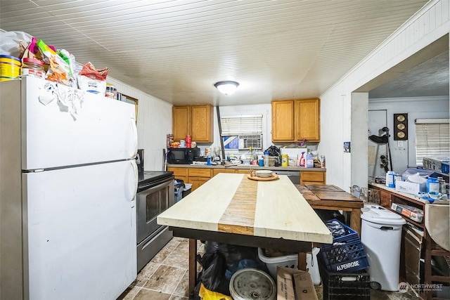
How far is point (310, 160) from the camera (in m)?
3.46
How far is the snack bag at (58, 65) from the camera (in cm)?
111.9
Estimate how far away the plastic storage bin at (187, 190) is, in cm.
344.0
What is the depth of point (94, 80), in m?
1.33
